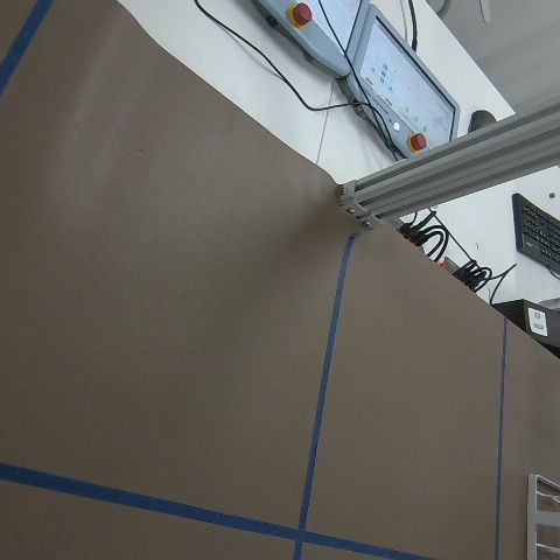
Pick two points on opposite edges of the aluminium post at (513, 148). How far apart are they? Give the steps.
Physical size ≈ 6.1 cm
Edges: (503, 119), (524, 175)
Apparent size = √((524 - 503)² + (175 - 119)²) = 60 px
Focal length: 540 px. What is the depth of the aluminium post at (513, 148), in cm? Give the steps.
Depth = focal length × physical size / apparent size = 540 × 6.1 / 60 = 54.9 cm
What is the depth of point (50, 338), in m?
0.405
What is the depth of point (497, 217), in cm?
122.5
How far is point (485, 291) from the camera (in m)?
1.119
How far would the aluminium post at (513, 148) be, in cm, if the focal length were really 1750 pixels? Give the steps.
Depth = focal length × physical size / apparent size = 1750 × 6.1 / 60 = 177.9 cm
